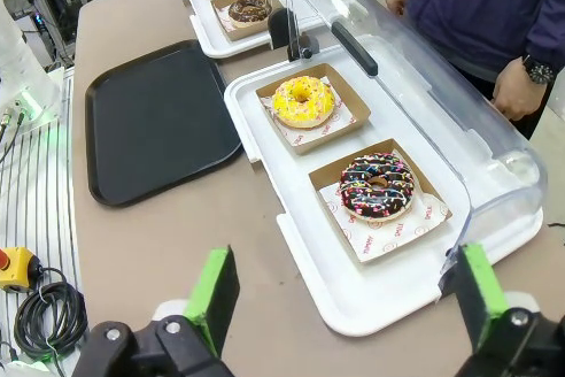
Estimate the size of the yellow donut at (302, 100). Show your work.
Real size ≈ 9.1 cm
Opposite edges: (273, 108), (333, 97)
Size in pixels = √((333 - 273)² + (108 - 97)²) = 61 px
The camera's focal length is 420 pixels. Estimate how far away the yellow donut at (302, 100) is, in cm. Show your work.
Depth = focal length · real size / size in pixels = 420 · 9.1 / 61 = 62.7 cm
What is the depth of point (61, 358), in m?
0.535
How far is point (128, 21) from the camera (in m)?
0.995
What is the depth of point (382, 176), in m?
0.509
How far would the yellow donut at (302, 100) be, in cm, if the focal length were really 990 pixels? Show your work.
Depth = focal length · real size / size in pixels = 990 · 9.1 / 61 = 147.7 cm
